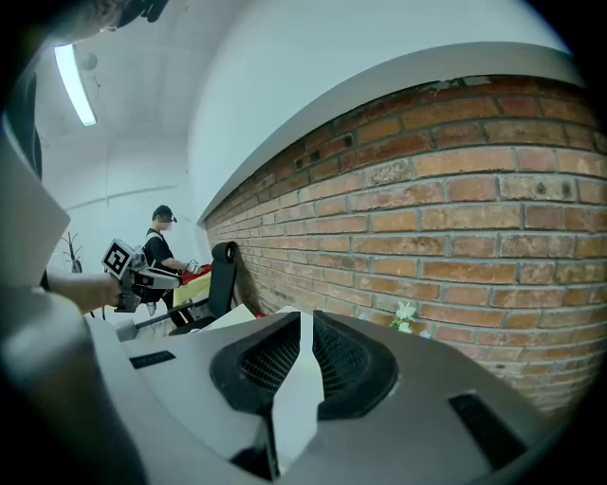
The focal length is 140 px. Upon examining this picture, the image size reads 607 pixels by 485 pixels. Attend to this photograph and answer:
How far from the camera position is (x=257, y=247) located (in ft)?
2.778

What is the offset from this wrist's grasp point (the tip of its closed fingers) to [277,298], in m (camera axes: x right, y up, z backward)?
(-0.161, -0.282, -0.712)

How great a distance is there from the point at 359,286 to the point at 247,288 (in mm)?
1055

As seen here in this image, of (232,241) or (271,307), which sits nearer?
(271,307)

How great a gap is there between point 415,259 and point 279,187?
551mm

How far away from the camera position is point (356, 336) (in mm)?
71

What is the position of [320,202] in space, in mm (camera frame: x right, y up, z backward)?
(48, 134, -461)

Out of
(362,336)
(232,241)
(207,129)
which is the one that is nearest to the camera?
(362,336)

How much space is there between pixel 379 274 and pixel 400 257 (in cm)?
7.7

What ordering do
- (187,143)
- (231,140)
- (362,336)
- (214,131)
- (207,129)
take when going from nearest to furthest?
(362,336) → (231,140) → (214,131) → (207,129) → (187,143)

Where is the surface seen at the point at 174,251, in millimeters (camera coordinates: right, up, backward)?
(-2078, -136, -1829)

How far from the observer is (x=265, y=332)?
0.072m

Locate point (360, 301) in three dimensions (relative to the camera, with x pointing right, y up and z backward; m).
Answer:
(0.179, -0.191, -0.430)

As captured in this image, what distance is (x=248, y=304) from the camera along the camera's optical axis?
4.158ft

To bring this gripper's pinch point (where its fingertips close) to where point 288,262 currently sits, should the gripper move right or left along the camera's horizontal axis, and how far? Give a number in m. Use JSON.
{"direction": "left", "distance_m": 0.070}

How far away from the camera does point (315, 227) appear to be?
0.498 m

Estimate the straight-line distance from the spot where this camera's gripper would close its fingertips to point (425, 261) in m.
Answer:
0.340

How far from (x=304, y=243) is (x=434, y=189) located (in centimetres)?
43.8

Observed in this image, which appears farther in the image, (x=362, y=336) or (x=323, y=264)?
(x=323, y=264)

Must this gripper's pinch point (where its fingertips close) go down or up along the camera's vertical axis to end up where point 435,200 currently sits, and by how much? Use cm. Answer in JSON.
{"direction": "up", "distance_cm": 14.6}

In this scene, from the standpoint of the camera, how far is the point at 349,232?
412 mm

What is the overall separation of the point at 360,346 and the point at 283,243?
604 mm

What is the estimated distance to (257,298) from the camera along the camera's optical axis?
3.454 feet

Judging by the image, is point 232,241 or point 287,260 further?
point 232,241

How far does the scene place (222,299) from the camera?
0.976 metres

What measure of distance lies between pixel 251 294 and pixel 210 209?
91.1 centimetres

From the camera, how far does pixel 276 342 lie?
0.075 m
